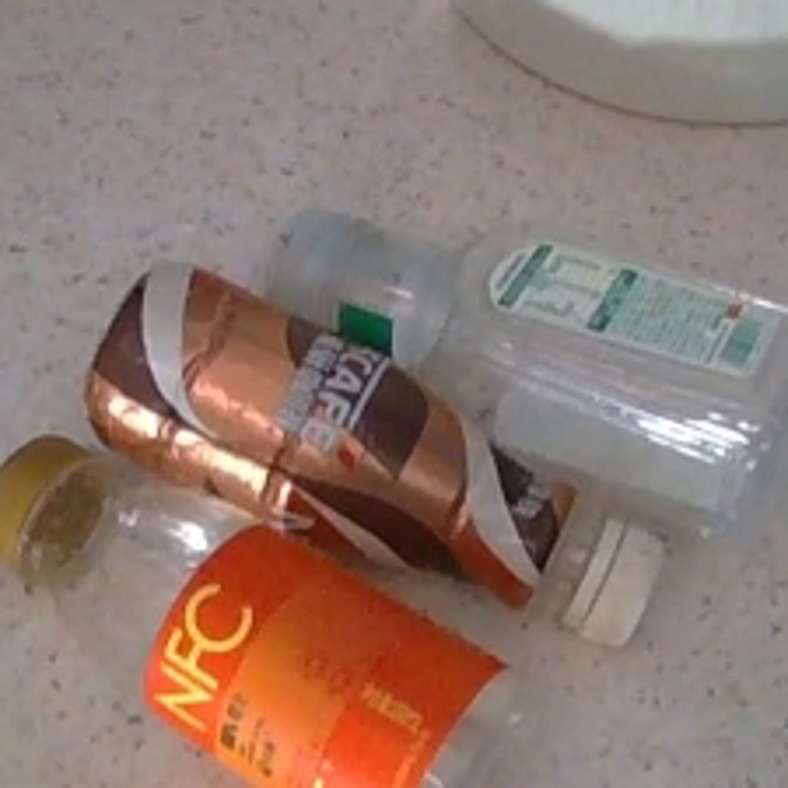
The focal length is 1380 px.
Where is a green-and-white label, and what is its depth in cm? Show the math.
Pixel: (646, 309)
Opposite edges: (497, 268), (763, 342)
Apparent span = sqrt((763 - 497)^2 + (342 - 268)^2) = 276 px
Physical span: about 7.5 cm
Depth = focal length * physical span / apparent span = 1380 * 7.5 / 276 = 37.5 cm
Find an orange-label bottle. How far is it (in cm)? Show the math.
Pixel: (295, 674)
Opposite edges: (172, 605), (431, 759)
Apparent span = sqrt((431 - 172)^2 + (759 - 605)^2) = 301 px
Physical span: about 7.4 cm
Depth = focal length * physical span / apparent span = 1380 * 7.4 / 301 = 33.9 cm
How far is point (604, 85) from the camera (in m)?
0.478
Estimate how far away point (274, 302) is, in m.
0.421
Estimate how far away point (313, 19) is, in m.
0.525
